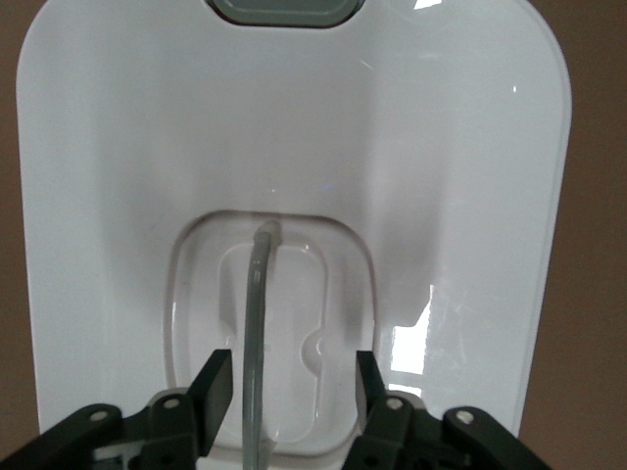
Prompt: At what distance from the camera does point (346, 235) appear? [centimeters]
Response: 16.4 cm

Prompt: what is distance between point (199, 155) and point (346, 235)
[centimeters]
Response: 7.1 cm

Prompt: How far away does point (120, 280) sit from the point where this was shot? [centimeters]
Response: 17.7 cm

Prompt: As seen in the photo, which lies farther from the camera: point (199, 155) or point (428, 419)?
Response: point (199, 155)

Prompt: Is it the case that point (55, 64) is closer to the camera than point (48, 359)? Yes or no?
Response: yes

Prompt: how far away is point (424, 34) from the camera in this shot
[centimeters]
Response: 14.2 cm

